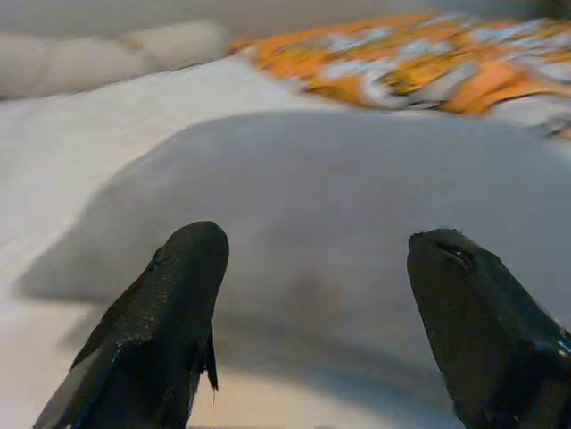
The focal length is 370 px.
Estimate the camera's range to pixel 388,172.
Answer:
24.3 cm
Tell which is farther away: pixel 502,190 or pixel 326,393.
Answer:
pixel 326,393
What's the camera's distance to the grey fabric near 339,206?
Answer:
23.1 cm
Please compute the straight-line distance between pixel 308,407 and the grey fabric near 339,206.
Answer:
15.8 cm
Give me the direct distance from pixel 326,393 to pixel 289,268.
Answer:
12.4 cm
